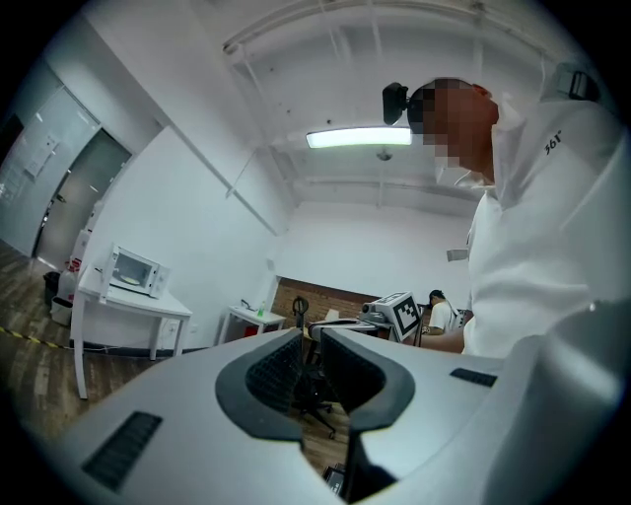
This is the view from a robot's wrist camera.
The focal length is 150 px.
distance camera the spot at (212, 135)
=> ~124 cm.
The spot at (376, 169) further away than the spot at (399, 222)?
=> No.
What distance is there between the spot at (242, 243) and the spot at (336, 273)?
=> ~157 cm.
Can you measure the spot at (448, 217) to the spot at (399, 222)?
=> ~102 cm.
